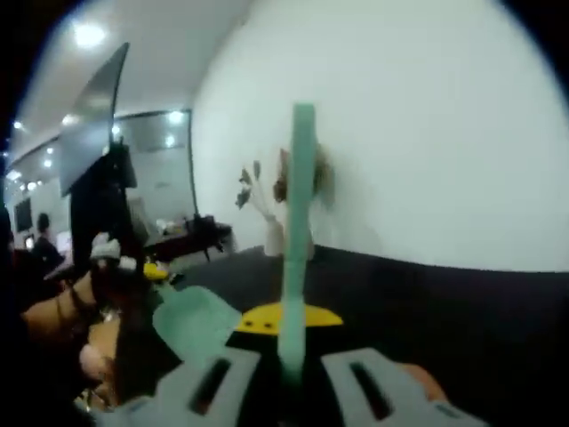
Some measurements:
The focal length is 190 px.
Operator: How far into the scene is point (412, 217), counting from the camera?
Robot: 16.0 inches
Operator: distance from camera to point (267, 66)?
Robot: 28.1 inches
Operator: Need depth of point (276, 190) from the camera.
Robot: 21.5 inches
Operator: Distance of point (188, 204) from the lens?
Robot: 86.3 inches
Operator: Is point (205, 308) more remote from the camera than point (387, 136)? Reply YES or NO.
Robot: NO
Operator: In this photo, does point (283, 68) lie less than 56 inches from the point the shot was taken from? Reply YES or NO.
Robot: YES
